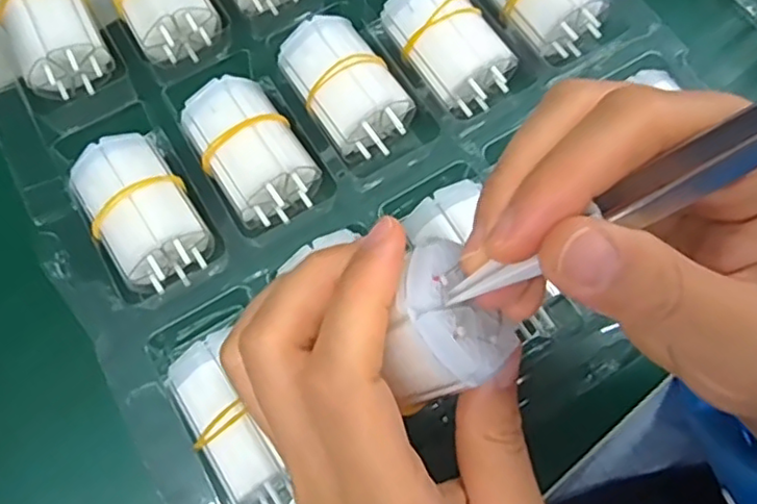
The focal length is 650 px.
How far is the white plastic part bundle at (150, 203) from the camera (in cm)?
26.7
